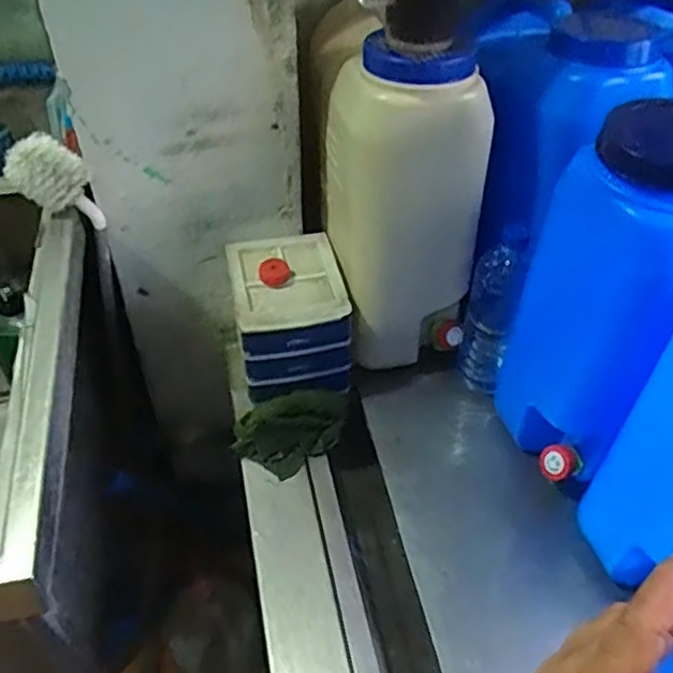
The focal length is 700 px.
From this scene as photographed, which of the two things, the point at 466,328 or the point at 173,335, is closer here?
the point at 466,328

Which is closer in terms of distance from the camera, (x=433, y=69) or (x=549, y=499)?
(x=433, y=69)

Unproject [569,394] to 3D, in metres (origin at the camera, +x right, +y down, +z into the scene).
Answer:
(0.256, 0.064, 0.763)

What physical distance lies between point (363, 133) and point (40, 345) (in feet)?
1.280

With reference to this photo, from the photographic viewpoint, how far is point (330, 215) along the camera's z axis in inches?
33.50

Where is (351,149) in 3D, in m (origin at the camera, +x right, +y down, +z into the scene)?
(0.016, -0.199, 0.738)

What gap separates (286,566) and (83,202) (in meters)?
0.494

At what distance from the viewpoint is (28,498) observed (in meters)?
0.559

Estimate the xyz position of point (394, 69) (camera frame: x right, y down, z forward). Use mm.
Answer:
(57, -263, 682)

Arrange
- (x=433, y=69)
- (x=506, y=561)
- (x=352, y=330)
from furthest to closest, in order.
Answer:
(x=352, y=330) → (x=506, y=561) → (x=433, y=69)

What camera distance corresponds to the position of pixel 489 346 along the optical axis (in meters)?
0.877

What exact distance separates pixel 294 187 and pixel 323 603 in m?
0.495

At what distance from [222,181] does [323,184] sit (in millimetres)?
125

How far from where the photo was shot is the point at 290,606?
74.9cm

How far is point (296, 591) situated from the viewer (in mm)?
759

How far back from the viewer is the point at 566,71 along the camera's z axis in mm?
723

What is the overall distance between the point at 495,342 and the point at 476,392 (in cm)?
11.7

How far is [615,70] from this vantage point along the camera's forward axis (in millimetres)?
715

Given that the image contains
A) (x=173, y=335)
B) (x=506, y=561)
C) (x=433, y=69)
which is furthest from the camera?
(x=173, y=335)

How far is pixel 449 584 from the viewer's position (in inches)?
29.77

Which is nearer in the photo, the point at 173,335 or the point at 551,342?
the point at 551,342

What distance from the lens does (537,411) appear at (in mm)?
795

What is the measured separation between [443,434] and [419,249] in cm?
25.0
